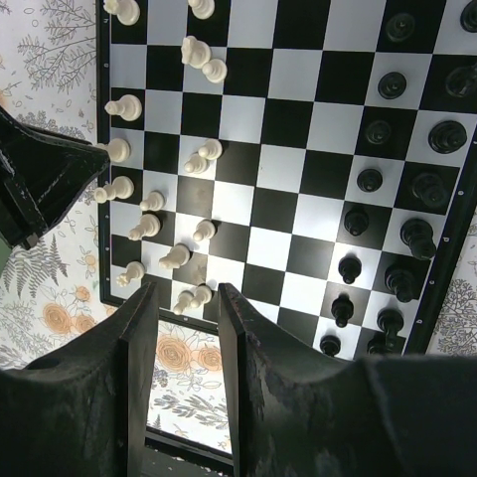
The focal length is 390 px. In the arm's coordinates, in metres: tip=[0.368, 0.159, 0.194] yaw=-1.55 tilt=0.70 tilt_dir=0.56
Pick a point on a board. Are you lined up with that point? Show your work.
Board: at (292, 109)
Where the gripper would land, going straight down: (274, 211)
Error right in the picture ≈ 0.010 m
Error up in the picture ≈ 0.073 m
Picture right, in the arm's axes = (cos(yaw), sin(yaw)) = (cos(-1.55), sin(-1.55)) = (0.021, -1.000)
Picture up, in the arm's axes = (-sin(yaw), cos(yaw)) = (1.000, 0.021)
Move = error right * picture right + error up * picture up = 0.010 * (0.021, -1.000) + 0.073 * (1.000, 0.021) = (0.073, -0.008) m
Target = tip + move = (0.368, 0.159) + (0.073, -0.008) = (0.441, 0.151) m
Distance to move = sqrt(0.073^2 + (-0.008)^2) = 0.073 m
Lined up (within 0.02 m)? 0.073 >= 0.02, so no
